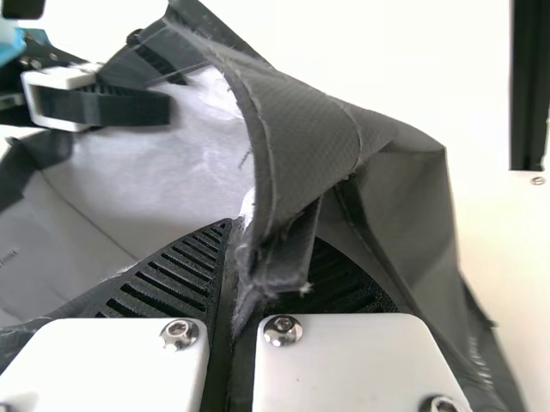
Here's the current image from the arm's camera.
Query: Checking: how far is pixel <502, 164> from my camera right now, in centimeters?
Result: Around 49.5 cm.
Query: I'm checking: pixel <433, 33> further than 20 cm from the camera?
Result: Yes.
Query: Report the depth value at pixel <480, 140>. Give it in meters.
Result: Around 0.481 m.
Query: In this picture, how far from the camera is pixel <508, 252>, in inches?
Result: Around 16.6 in.
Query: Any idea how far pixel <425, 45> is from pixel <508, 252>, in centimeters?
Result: Around 28.1 cm.
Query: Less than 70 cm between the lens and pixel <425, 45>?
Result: Yes.
